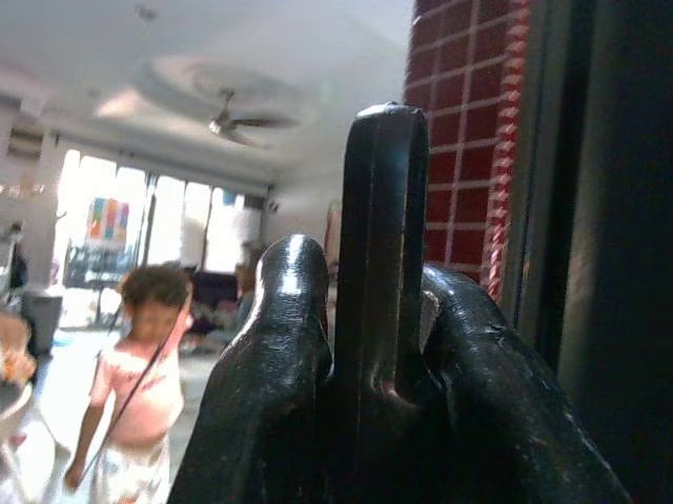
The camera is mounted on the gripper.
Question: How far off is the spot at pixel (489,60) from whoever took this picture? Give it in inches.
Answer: 20.5 in

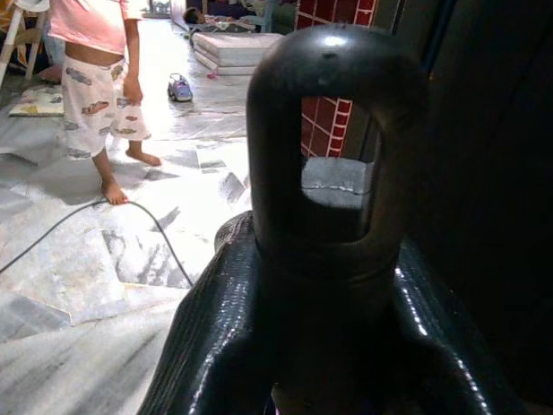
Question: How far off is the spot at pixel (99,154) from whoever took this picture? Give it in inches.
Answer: 50.7 in

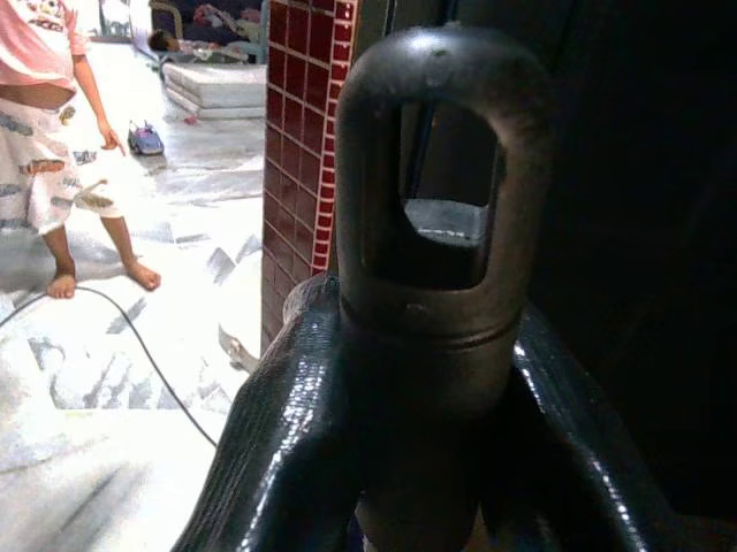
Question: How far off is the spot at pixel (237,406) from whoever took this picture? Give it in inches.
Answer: 2.4 in

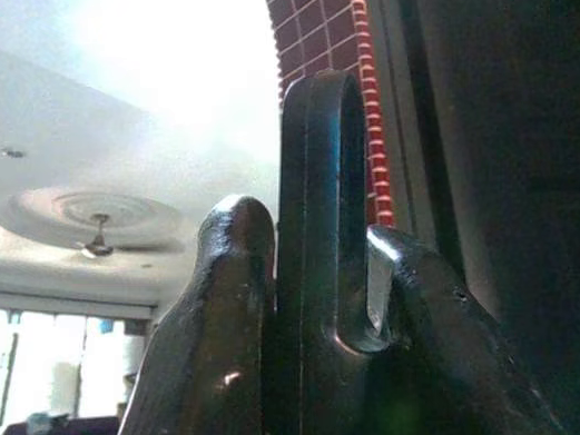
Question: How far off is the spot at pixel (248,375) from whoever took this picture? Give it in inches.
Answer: 2.3 in

